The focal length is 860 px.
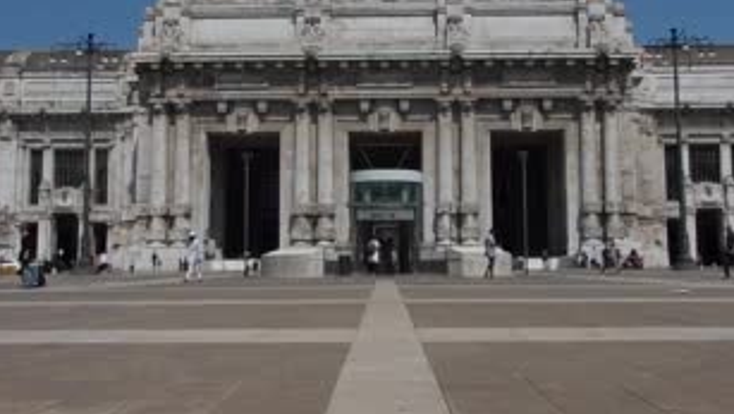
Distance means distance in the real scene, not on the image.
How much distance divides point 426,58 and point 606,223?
15.5m

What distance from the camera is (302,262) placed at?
139ft

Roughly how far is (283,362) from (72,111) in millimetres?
65575

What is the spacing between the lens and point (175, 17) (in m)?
56.3

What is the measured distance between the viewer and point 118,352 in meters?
9.10

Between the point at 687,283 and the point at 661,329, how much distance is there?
17.4m

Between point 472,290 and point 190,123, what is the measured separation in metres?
35.6

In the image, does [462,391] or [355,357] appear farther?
[355,357]

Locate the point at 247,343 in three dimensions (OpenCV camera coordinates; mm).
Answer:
(-1351, 1541, 9867)

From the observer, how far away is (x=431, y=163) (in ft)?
182

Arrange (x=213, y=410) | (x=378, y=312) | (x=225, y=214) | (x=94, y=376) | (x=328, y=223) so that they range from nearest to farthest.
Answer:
(x=213, y=410) → (x=94, y=376) → (x=378, y=312) → (x=328, y=223) → (x=225, y=214)

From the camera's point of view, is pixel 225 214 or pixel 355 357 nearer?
pixel 355 357

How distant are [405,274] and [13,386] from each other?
3924 cm

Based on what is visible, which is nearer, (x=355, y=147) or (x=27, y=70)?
(x=355, y=147)

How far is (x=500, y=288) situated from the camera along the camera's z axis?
26.1 metres

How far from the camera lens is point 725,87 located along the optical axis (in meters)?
67.6

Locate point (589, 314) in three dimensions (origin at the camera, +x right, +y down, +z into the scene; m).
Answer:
(3.59, 1.73, 13.82)

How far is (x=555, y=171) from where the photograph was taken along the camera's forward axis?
58.4 meters

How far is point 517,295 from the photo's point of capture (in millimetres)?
20762

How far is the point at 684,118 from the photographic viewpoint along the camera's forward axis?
67.5m

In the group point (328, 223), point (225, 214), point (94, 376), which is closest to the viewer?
point (94, 376)

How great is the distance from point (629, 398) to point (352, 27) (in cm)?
5223

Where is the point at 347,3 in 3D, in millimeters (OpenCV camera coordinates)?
(-1263, -13632, 57189)
